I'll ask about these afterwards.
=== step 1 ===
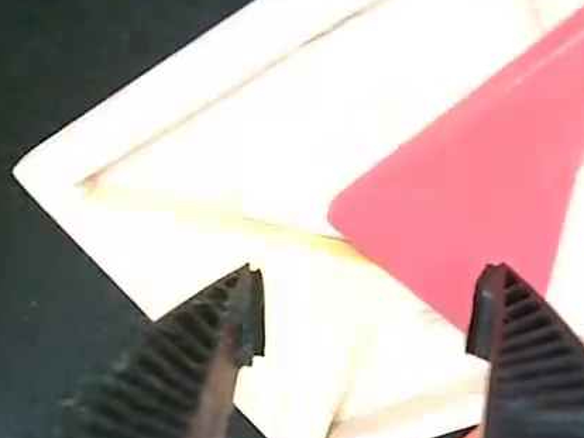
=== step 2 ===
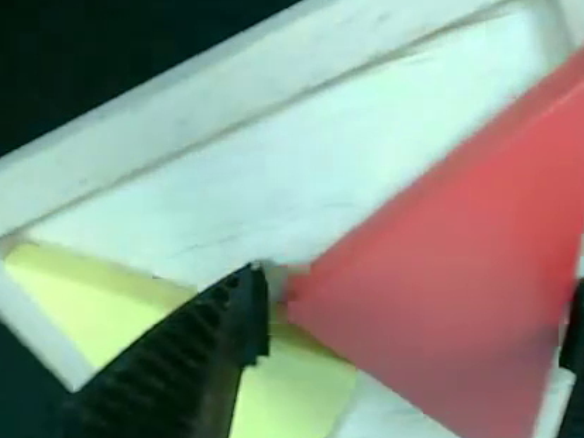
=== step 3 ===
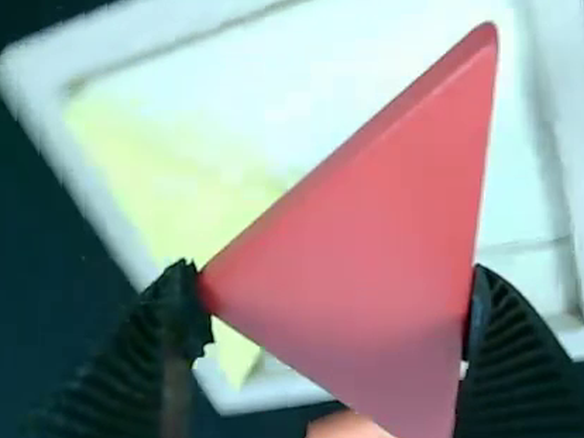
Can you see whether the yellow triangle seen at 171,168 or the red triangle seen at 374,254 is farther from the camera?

the yellow triangle

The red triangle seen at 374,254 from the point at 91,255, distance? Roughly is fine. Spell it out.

ninety-nine millimetres

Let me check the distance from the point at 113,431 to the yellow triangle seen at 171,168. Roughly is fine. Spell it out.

eighty-five millimetres

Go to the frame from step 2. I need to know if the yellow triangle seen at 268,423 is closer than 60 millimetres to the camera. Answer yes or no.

no

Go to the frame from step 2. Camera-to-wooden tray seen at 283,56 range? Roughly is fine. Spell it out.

ninety-four millimetres

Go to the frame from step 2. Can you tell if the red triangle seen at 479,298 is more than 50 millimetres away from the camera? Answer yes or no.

yes

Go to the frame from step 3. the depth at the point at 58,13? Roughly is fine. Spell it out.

one hundred forty-four millimetres

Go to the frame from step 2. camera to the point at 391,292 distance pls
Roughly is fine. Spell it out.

one hundred eighteen millimetres

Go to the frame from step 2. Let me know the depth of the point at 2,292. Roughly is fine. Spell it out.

one hundred twenty-six millimetres

